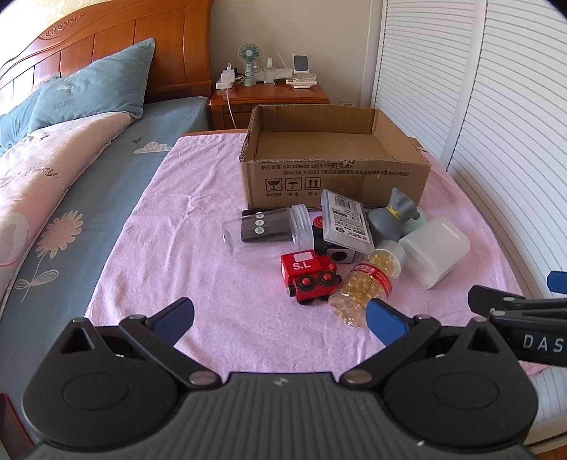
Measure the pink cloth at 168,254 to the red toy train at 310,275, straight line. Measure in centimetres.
The estimated distance from the red toy train at 310,275 to the pink cloth at 168,254 is 17.4 cm.
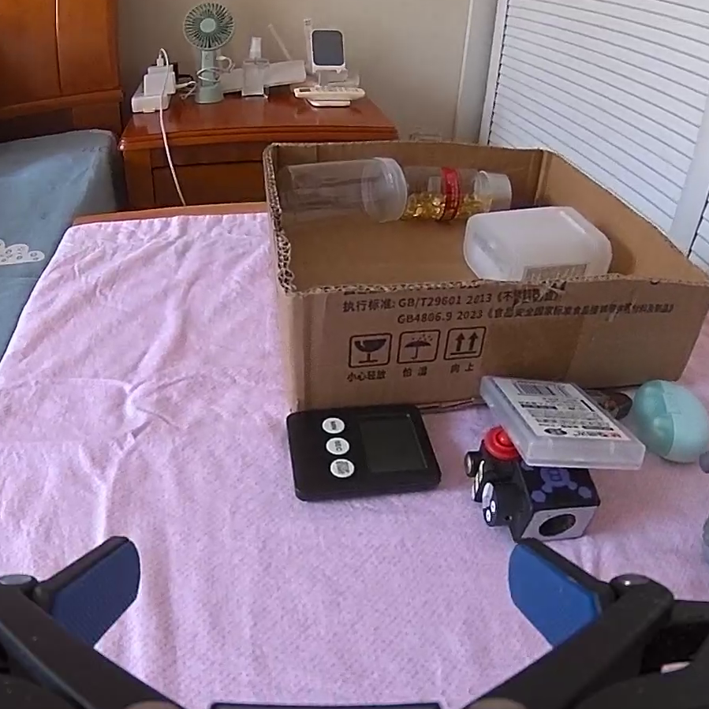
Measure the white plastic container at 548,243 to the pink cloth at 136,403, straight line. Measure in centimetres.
The estimated distance from the pink cloth at 136,403 to the white plastic container at 548,243 is 26.9 cm.
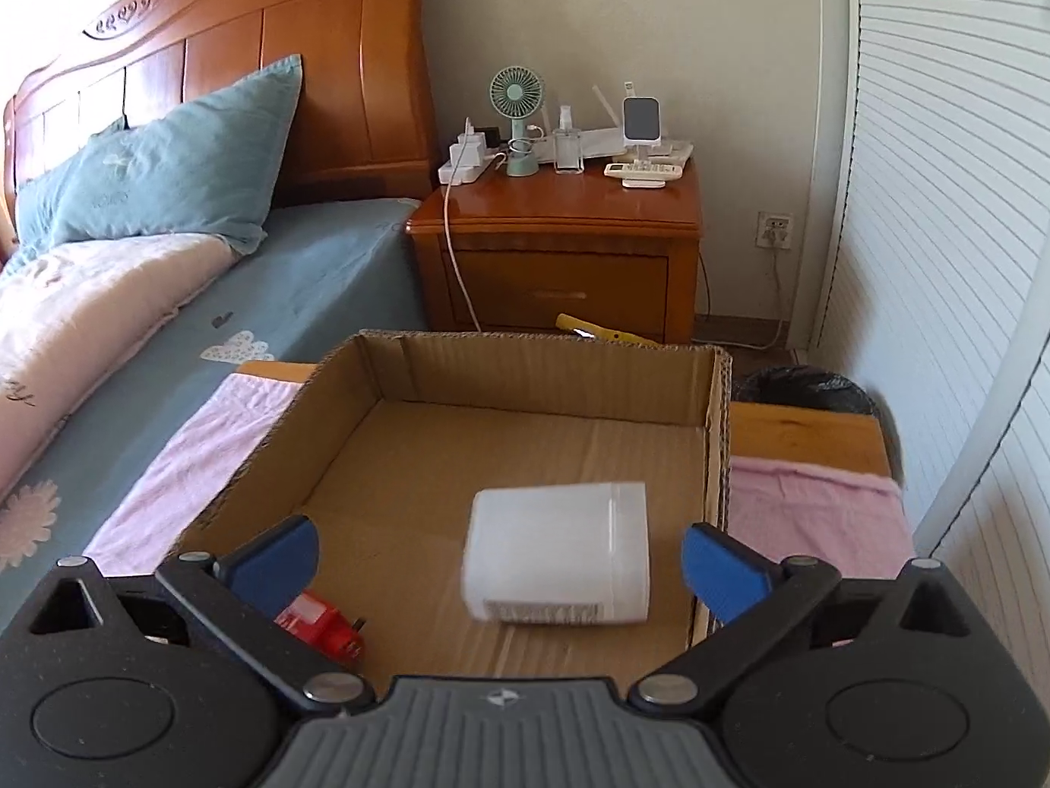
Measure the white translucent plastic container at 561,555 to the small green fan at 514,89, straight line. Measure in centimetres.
The estimated distance from the small green fan at 514,89 to the white translucent plastic container at 561,555 is 92.6 cm.
